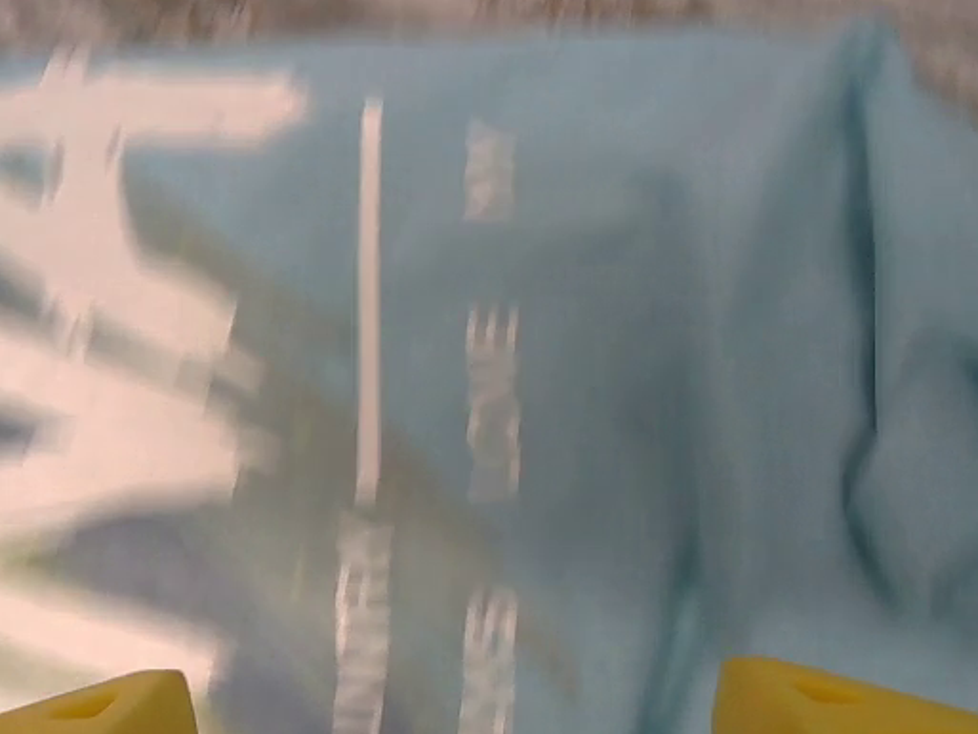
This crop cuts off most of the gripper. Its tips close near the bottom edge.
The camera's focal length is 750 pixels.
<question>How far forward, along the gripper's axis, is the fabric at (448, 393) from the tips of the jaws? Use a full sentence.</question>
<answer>In the gripper's forward direction, the gap from the tips to the fabric at (448, 393) measures 4 in.</answer>
